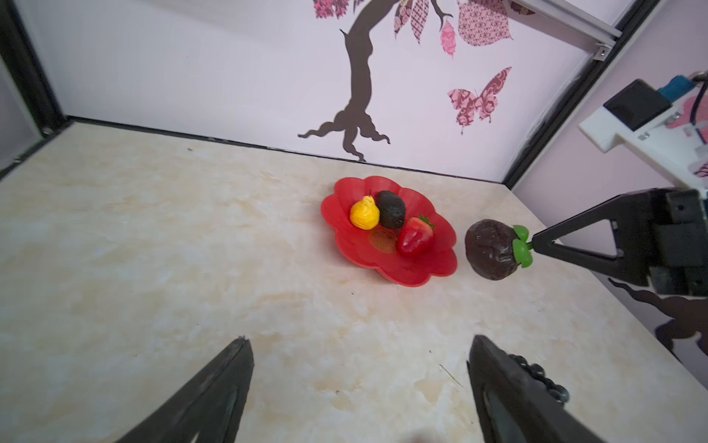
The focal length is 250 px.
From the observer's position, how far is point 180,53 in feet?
1.53

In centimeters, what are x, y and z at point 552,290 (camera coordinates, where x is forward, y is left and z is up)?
(51.5, -40.7, -15.1)

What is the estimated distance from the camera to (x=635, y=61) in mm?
596

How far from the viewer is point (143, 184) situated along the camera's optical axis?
39.9cm

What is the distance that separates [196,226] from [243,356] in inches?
13.67

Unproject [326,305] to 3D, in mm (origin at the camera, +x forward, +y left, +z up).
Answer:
(344, 42, -121)

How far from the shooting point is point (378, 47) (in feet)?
1.80

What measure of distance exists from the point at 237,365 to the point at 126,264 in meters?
0.33

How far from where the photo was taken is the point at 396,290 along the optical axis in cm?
39.7

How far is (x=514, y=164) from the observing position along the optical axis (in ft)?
2.87

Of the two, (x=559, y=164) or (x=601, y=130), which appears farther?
(x=559, y=164)

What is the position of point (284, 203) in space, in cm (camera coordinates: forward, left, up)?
(46.3, 13.5, 1.7)

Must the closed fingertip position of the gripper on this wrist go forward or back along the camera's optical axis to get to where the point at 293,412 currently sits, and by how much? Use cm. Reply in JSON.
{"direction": "forward", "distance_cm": 15.6}

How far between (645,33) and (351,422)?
96.9 cm

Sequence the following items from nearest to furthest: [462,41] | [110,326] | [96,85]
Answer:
[110,326]
[96,85]
[462,41]

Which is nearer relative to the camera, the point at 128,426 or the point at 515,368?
the point at 515,368

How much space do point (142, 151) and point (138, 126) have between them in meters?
0.12

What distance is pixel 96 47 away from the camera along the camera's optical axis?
432 millimetres

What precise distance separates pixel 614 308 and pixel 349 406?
0.62 m

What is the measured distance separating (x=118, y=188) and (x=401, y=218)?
0.46 m

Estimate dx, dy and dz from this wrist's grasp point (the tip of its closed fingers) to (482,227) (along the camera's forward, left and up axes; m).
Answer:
(0.167, -0.132, 0.036)

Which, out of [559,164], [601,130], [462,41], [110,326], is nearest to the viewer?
[601,130]

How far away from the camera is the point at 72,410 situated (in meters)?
0.21

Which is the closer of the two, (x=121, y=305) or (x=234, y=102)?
(x=121, y=305)

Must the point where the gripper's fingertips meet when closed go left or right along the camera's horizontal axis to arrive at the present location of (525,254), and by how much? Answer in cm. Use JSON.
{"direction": "right", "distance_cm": 16.5}

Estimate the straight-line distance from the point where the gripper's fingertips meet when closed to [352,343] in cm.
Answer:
24.7

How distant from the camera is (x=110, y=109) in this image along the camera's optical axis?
0.49 meters
